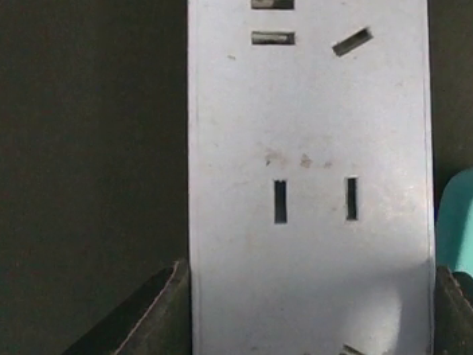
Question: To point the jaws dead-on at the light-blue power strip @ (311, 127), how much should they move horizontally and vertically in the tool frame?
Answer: left: 0.1 centimeters; up: 3.1 centimeters

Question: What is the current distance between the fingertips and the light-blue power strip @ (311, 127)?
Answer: ~3.2 centimeters

